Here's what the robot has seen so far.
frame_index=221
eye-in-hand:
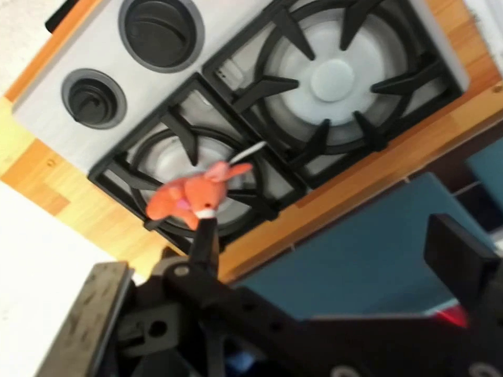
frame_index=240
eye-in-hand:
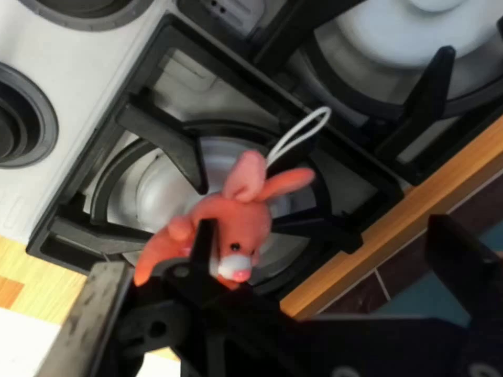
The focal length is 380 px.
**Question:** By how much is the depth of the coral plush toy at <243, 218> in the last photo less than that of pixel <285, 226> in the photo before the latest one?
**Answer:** 9.2 inches.

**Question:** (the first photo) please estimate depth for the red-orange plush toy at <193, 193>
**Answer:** 11.4 inches.

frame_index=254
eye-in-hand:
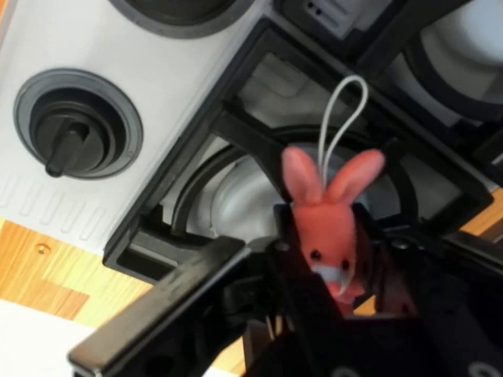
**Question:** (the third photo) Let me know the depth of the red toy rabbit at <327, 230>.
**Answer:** 5.5 inches.

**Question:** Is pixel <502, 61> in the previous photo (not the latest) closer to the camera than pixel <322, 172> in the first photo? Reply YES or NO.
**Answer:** YES.

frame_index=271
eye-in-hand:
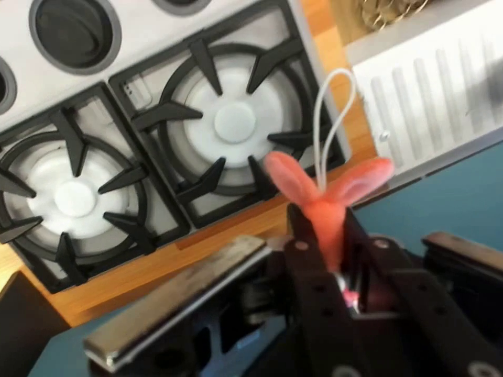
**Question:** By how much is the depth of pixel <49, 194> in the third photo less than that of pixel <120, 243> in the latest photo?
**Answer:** 5.8 inches.

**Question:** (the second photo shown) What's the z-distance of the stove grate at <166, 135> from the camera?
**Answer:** 5.8 inches.

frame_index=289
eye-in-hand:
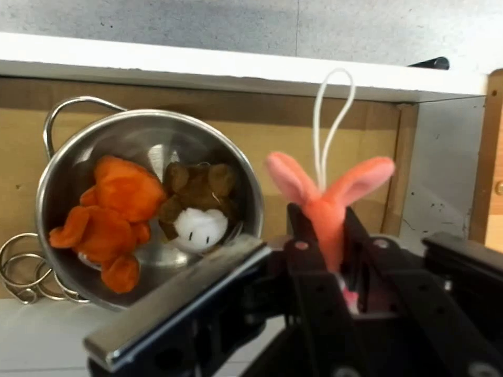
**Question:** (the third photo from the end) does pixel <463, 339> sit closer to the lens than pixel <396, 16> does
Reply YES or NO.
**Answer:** YES.

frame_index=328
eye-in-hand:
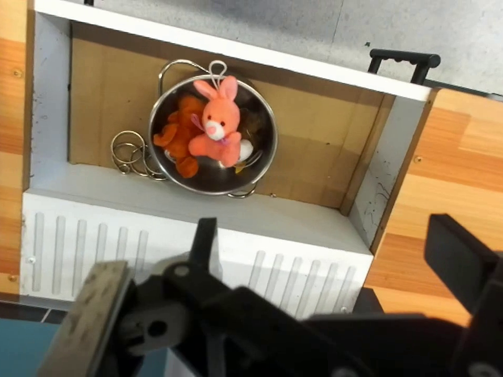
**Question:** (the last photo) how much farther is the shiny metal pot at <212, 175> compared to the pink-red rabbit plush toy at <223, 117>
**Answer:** 2.4 inches.

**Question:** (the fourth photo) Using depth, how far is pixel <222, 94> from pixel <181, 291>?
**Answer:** 8.0 inches.

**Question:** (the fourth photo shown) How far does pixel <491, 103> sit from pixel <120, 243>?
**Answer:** 13.2 inches.

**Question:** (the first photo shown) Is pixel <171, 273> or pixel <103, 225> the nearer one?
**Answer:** Pixel <171, 273>.

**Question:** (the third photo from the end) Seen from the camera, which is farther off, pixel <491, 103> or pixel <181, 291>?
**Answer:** Pixel <491, 103>.

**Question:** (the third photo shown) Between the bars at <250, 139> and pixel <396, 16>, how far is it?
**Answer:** 2.5 inches.

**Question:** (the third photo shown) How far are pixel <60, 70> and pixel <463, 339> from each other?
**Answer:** 6.0 inches.

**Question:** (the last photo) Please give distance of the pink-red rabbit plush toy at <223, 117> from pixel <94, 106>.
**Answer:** 6.0 inches.

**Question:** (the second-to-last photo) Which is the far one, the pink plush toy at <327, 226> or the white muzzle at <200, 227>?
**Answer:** The white muzzle.

